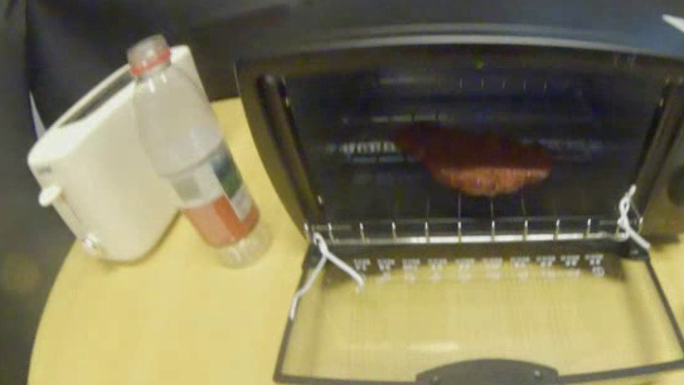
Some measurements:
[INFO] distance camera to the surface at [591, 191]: 10.0 in.
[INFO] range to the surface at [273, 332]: 11.9 in.
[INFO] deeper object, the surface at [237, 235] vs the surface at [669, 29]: The surface at [237, 235].
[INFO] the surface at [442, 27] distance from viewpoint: 8.6 in.
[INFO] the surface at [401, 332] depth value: 10.6 in.
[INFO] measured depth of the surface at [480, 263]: 11.7 in.
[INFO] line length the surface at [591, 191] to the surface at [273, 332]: 10.9 in.
